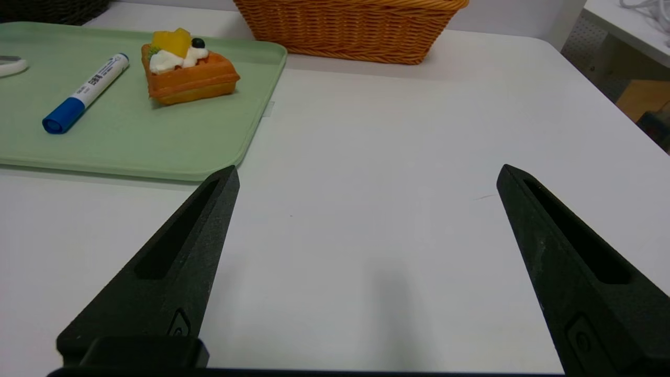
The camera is 18.4 cm above the table.
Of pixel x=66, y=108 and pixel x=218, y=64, pixel x=66, y=108 is lower.
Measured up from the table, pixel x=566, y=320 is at 11.1 cm.
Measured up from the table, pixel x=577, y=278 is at 12.1 cm.
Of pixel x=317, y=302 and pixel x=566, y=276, pixel x=566, y=276 is higher.
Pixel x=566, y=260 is 12.1 cm above the table.
